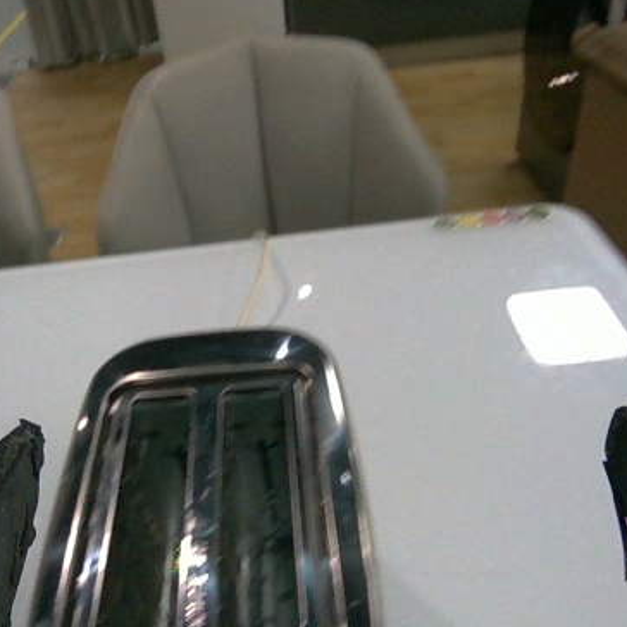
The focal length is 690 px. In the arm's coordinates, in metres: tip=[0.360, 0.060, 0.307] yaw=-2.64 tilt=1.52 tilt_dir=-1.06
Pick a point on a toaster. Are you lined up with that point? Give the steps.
Toaster: pixel (211, 512)
Spot straight below the gripper: below the image
Offset right in the image ≈ -0.048 m
Offset up in the image ≈ 0.145 m
Image right, in the arm's axes = (cos(yaw), sin(yaw)) = (cos(-2.64), sin(-2.64)) = (-0.877, -0.481)
Image up, in the arm's axes = (-sin(yaw), cos(yaw)) = (0.481, -0.877)
Move = offset right × image right + offset up × image up = -0.048 × (-0.877, -0.481) + 0.145 × (0.481, -0.877) = (0.112, -0.104) m
Target = tip + move = (0.360, 0.060) + (0.112, -0.104) = (0.472, -0.044) m
Length of the move = √(0.112² + (-0.104)²) = 0.153 m
Lined up (within 0.02 m)? 0.153 ≥ 0.02, so no
